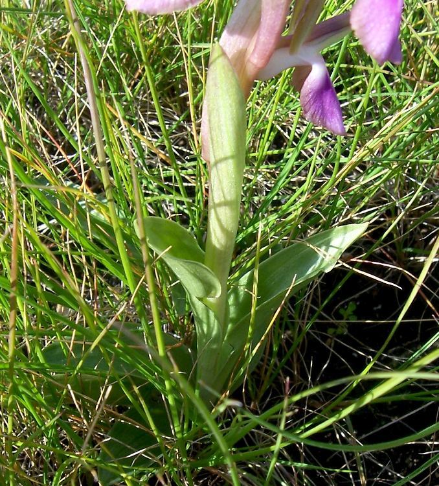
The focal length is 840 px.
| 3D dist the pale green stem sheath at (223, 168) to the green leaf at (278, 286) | 4.2cm |
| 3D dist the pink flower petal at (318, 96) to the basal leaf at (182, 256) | 5.5cm |
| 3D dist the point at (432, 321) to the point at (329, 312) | 3.5cm |
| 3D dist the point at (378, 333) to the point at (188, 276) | 9.8cm |
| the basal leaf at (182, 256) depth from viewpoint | 22.4cm |
